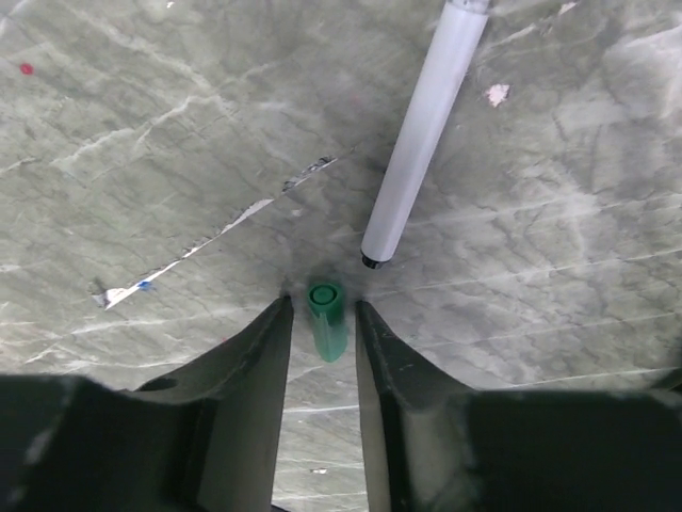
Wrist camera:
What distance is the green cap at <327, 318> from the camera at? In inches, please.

5.6 in

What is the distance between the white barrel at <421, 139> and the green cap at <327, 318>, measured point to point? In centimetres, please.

7.0 cm

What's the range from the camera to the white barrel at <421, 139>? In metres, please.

0.098 m

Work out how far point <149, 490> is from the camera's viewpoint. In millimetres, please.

48 mm

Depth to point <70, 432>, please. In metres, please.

0.034 m

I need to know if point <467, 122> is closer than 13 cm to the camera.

yep

